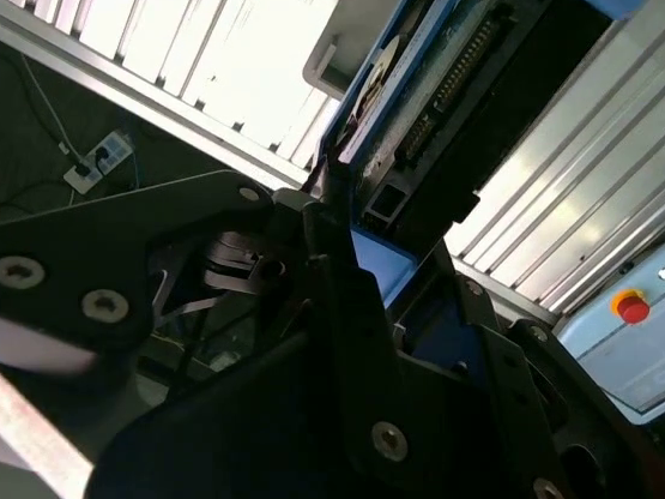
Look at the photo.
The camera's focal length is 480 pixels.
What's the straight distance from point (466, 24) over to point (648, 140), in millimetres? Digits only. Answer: 437
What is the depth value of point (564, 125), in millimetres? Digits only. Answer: 447
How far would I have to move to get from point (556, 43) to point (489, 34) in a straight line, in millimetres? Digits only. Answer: 15
